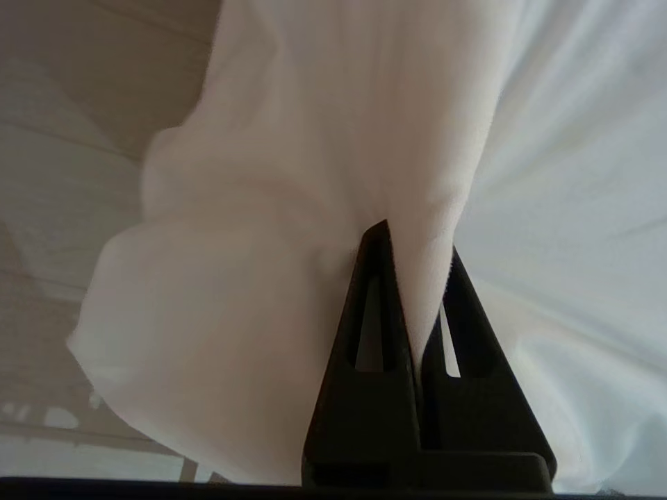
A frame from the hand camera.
the point at (36, 139) camera range:
63.2 cm
the point at (69, 197) range from camera:
64.3 cm
camera range to the point at (4, 405):
64.9 cm
distance from camera to the point at (136, 151):
65.7 cm
